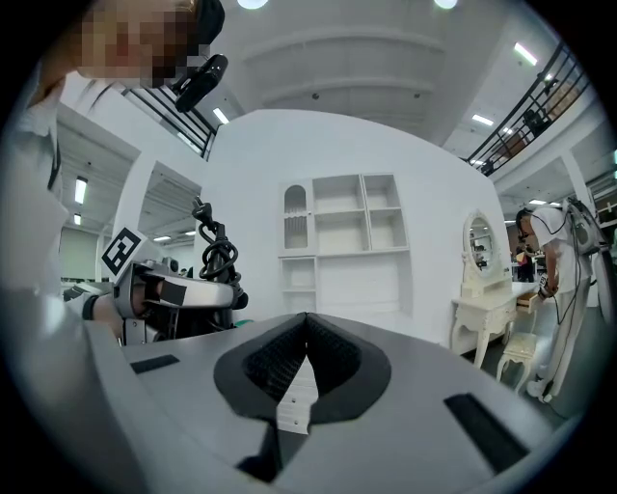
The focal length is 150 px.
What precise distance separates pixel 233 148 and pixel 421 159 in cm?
246.0

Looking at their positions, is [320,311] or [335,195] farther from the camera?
[335,195]

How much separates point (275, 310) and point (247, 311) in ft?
1.05

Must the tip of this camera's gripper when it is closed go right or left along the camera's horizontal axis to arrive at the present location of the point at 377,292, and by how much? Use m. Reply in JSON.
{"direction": "right", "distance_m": 0.604}

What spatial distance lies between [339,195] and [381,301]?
1.04 m

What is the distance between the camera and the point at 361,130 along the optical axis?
1402 mm

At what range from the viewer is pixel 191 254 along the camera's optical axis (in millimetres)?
3227

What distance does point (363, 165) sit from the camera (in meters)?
1.33

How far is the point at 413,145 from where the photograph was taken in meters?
1.26

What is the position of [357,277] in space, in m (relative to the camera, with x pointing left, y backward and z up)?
(-0.425, -1.205, -0.282)

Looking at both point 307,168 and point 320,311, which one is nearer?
point 320,311

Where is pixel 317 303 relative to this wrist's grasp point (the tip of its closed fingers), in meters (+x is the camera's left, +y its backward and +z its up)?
(-0.076, -0.899, -0.371)

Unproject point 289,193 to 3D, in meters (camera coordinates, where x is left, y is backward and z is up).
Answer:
(0.153, -1.162, 0.428)

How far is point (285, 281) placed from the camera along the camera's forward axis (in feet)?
3.80

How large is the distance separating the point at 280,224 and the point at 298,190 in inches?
12.53

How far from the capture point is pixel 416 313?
103.7 cm

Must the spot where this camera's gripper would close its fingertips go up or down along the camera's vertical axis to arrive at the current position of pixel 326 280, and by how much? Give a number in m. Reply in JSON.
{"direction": "down", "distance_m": 0.258}

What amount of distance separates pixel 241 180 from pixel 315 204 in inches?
40.06

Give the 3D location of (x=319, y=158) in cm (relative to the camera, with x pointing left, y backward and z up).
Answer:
(-12.4, -143.9, 93.6)

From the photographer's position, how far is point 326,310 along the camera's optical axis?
1203 millimetres

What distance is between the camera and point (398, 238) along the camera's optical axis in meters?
1.07

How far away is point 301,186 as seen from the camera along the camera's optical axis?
114.6 centimetres

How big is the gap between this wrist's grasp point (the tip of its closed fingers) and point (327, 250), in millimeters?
1192

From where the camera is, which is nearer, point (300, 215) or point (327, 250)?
point (300, 215)

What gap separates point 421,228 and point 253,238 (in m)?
1.66
